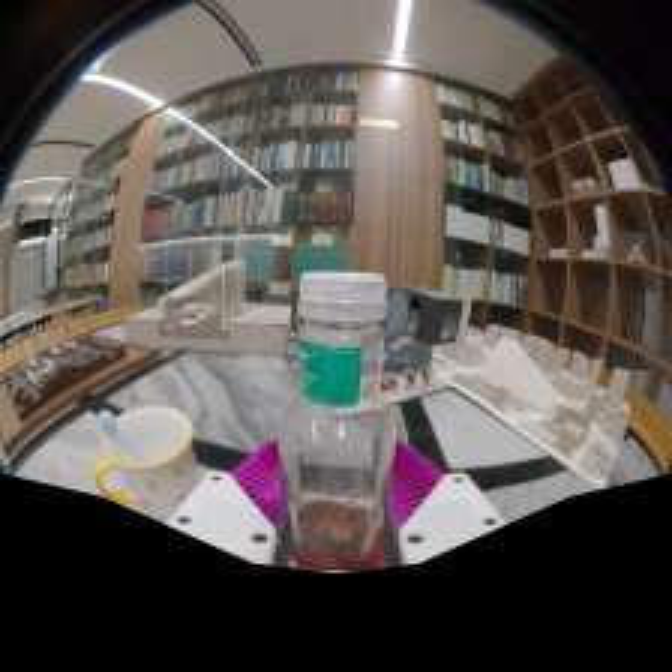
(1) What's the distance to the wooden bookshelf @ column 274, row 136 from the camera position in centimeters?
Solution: 183.8 cm
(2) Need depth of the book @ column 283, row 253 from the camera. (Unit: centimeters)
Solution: 205.8 cm
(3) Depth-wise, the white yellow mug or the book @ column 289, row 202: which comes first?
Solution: The white yellow mug
